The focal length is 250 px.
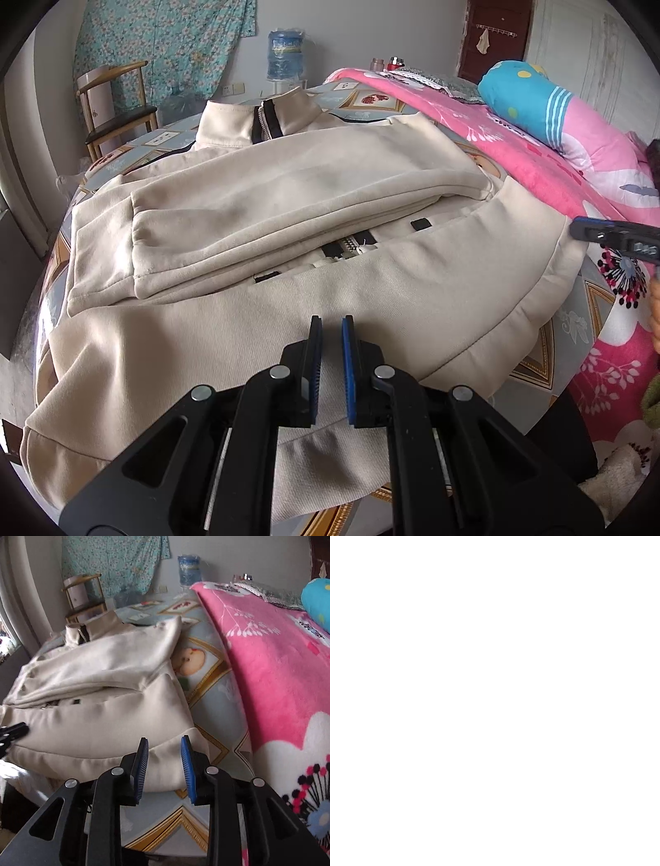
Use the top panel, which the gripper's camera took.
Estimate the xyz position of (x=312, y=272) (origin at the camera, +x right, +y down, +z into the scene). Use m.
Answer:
(-0.011, 0.005, 0.143)

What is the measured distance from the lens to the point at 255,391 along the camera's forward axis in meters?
0.065

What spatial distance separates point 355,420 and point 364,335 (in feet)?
0.192

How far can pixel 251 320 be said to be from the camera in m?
0.121

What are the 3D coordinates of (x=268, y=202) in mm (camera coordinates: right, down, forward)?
(-51, -49, 198)

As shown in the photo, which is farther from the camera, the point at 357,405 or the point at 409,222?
the point at 409,222

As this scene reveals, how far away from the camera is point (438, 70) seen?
215.2 cm

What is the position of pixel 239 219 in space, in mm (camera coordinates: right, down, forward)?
(-70, -33, 183)

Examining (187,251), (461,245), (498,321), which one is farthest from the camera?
(461,245)

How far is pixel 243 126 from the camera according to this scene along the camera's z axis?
0.267 m

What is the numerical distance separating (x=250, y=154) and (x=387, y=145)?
15.7 cm

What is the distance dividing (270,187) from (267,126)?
12.2cm

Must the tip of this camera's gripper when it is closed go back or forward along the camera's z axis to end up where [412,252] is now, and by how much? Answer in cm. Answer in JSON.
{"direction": "forward", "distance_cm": 2.9}

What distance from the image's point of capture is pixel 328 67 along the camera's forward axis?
169.1 centimetres

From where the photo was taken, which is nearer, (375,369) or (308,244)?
(375,369)

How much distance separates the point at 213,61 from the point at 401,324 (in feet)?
6.719

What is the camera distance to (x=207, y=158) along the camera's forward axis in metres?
0.258

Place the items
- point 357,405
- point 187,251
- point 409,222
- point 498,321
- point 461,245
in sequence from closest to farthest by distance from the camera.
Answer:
point 357,405 < point 498,321 < point 187,251 < point 461,245 < point 409,222

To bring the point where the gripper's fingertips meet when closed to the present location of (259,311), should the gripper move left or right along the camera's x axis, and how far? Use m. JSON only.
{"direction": "left", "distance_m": 0.037}

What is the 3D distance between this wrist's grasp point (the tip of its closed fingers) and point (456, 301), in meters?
0.075

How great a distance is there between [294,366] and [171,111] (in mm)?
1840

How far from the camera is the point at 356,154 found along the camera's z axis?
257mm

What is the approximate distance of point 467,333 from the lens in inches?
4.79

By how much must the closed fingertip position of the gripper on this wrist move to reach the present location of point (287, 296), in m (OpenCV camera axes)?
(-0.023, -0.017, 0.001)

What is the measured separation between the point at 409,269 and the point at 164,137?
467mm

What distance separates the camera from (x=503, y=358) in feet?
0.355

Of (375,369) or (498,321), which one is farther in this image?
(498,321)
